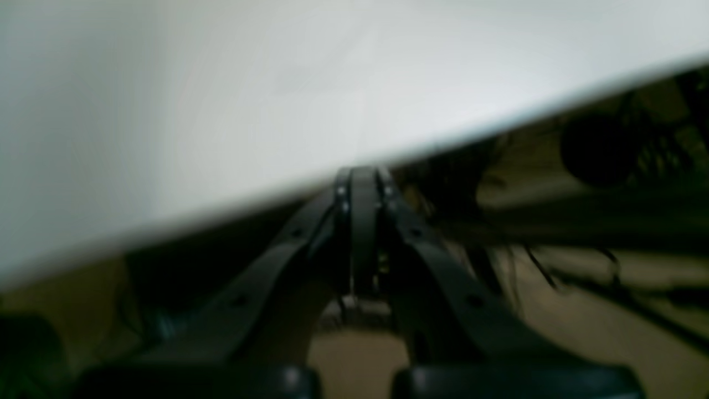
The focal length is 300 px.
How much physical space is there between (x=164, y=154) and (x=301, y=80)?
0.293 feet

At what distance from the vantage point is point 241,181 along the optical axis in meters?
0.17

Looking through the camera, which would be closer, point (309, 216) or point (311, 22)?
point (309, 216)

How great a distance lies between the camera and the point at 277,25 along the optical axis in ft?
0.61

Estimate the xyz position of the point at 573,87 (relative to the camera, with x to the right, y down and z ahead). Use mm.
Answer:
(132, -72, 185)

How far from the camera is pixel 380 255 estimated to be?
9.9cm

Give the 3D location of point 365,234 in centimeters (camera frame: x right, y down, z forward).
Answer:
(0.2, 1.0, 9.9)

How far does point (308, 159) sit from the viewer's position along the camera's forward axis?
0.18 meters

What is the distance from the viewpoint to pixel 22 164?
165mm

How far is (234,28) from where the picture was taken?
18.5cm

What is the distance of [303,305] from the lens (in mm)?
82

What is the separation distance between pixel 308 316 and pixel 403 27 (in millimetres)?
181

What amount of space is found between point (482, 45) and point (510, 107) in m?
0.04

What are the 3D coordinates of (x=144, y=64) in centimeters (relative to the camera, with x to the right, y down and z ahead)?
(-12.9, -8.3, 17.8)

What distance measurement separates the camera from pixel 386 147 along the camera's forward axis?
7.06 inches

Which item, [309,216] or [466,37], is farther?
[466,37]

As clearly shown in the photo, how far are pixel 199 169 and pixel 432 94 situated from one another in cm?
14.4

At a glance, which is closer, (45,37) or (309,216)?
(309,216)

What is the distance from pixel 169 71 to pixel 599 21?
270 mm

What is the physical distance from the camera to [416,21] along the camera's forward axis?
18.9 cm

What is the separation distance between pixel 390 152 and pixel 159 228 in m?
0.14
